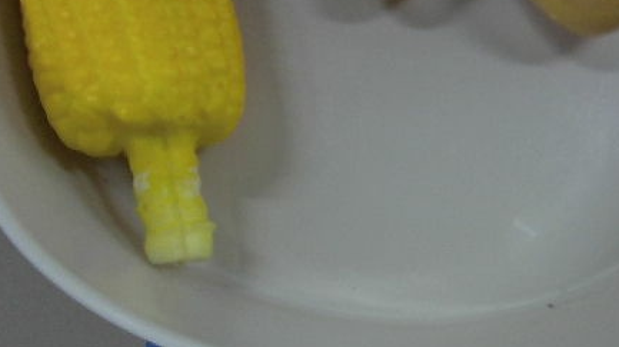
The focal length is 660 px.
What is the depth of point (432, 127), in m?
0.200
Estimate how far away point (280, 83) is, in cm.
19.6
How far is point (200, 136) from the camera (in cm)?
16.9
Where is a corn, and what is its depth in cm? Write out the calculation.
Pixel: (129, 10)
Edges: (34, 73), (239, 37)
Size in the image = √((239 − 34)² + (73 − 37)²) = 208 px
Real size ≈ 4.9 cm
Distance from the camera = focal length × real size ÷ size in the image = 660 × 4.9 ÷ 208 = 15.5 cm
